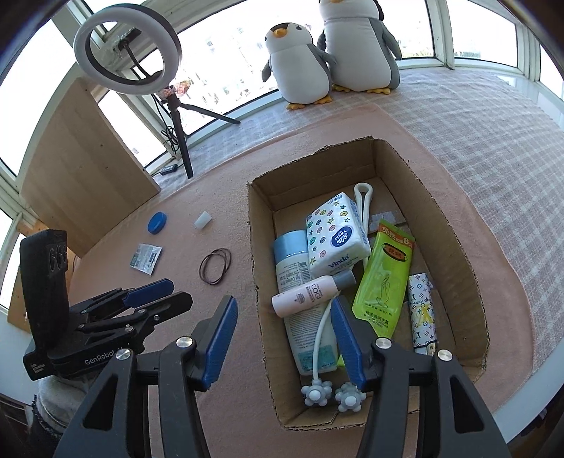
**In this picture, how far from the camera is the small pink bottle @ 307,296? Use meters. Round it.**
Roughly 0.17 meters.

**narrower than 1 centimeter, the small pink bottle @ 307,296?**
No.

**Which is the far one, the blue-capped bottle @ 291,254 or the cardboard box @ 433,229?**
The blue-capped bottle.

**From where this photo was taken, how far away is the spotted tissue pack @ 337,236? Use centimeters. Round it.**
Roughly 18 centimeters.

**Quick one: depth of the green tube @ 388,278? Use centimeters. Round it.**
Roughly 17 centimeters.

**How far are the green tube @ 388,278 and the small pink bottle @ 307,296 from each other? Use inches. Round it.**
Roughly 3 inches.

